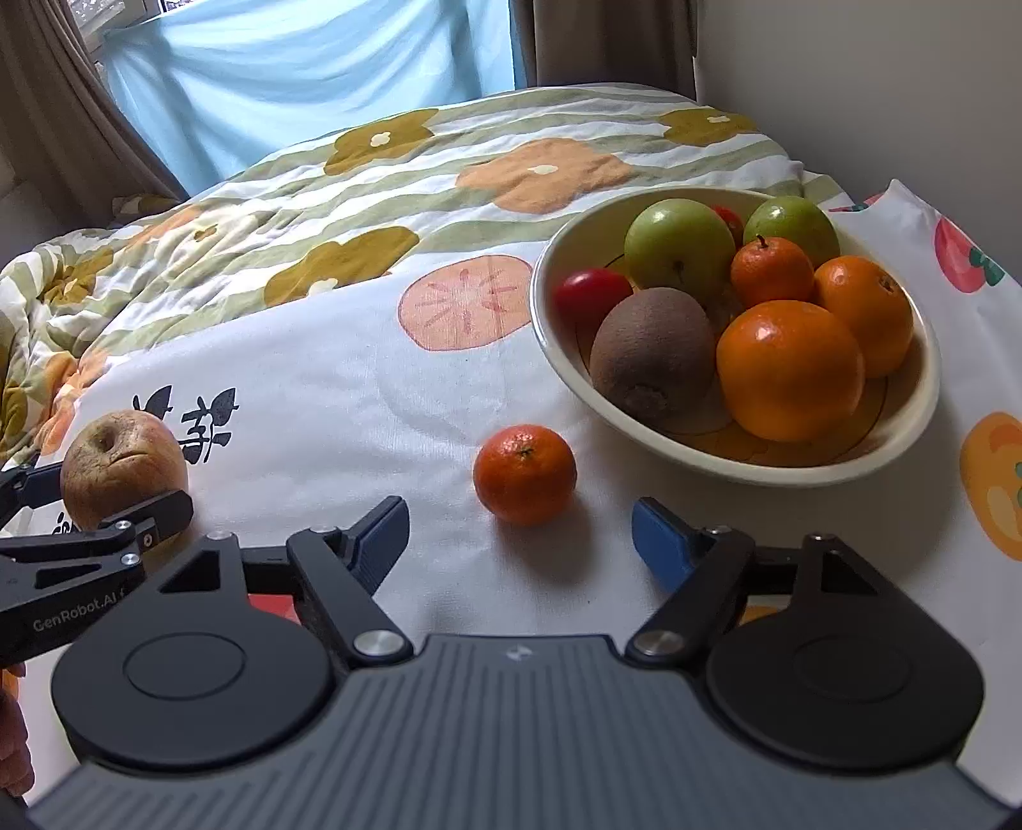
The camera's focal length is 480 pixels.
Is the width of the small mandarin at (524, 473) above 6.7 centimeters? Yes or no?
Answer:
no
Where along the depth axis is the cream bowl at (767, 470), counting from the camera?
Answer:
about 13.8 centimeters
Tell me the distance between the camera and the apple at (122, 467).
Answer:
about 15.2 centimeters
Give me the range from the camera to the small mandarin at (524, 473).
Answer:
about 16.0 centimeters
